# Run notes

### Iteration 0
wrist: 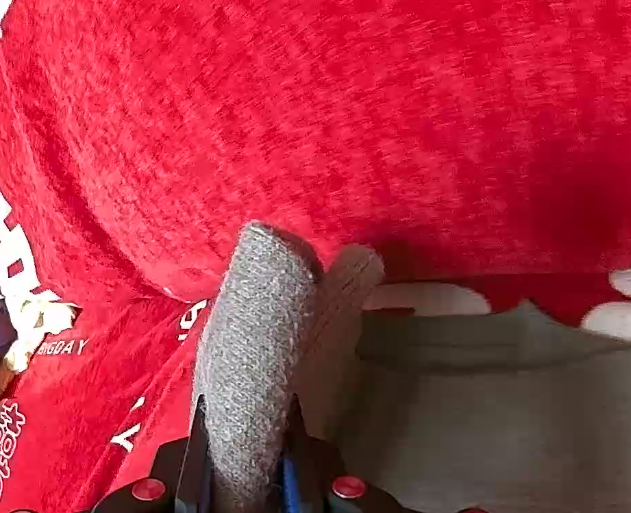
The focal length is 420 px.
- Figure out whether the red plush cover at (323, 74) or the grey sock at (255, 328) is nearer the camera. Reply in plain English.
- The grey sock is closer.
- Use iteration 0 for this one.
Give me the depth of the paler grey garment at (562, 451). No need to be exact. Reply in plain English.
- Approximately 0.15 metres.
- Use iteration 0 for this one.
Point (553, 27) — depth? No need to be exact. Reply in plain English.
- Looks like 0.10 metres.

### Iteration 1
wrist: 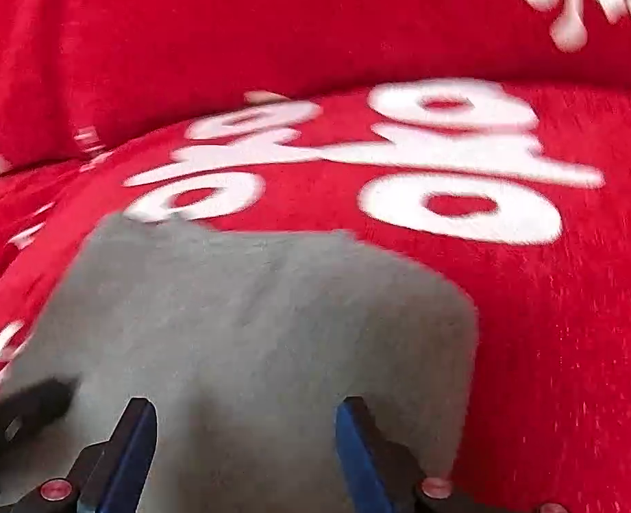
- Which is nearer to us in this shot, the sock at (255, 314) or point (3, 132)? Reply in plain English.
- Pretty sure it's the sock at (255, 314).
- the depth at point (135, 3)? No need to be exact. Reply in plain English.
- I'd say 0.34 metres.
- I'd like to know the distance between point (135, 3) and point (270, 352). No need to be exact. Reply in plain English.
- Close to 0.38 metres.
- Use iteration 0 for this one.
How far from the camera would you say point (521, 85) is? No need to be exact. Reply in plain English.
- Depth: 0.12 metres.
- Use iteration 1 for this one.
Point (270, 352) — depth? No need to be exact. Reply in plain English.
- The depth is 0.15 metres.
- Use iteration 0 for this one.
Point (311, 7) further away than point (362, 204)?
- No
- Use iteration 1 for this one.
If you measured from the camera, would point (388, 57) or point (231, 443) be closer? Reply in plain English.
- Point (231, 443).
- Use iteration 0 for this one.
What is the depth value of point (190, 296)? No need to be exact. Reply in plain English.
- It's roughly 0.39 metres from the lens.
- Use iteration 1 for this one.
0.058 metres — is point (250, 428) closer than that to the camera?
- No
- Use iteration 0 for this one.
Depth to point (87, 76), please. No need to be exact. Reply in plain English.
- It's roughly 0.20 metres from the lens.
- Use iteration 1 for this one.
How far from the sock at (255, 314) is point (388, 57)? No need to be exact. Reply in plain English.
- approx 0.29 metres
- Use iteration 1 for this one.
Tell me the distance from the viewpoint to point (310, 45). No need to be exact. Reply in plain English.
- About 0.35 metres from the camera.
